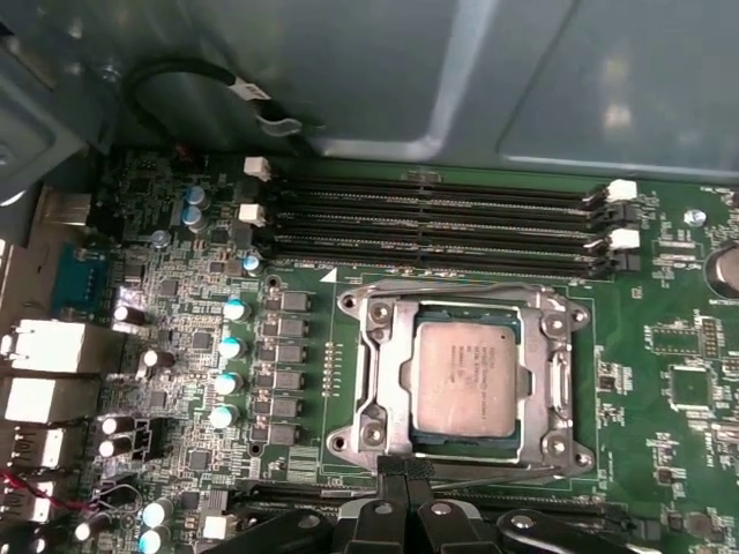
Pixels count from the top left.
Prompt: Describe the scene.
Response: A green circuit board sits inside a grey metal case, with a silver processor held in a metal frame near the middle. Long black memory slots run above it, and small components and ports fill the left side. A dark gripper reaches in from the bottom edge.

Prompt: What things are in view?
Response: Circuit board, processor, memory slots, capacitors, ports, cables, metal case, gripper

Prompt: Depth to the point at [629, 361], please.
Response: 0.183m

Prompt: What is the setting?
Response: It is the inside of an open metal computer case.

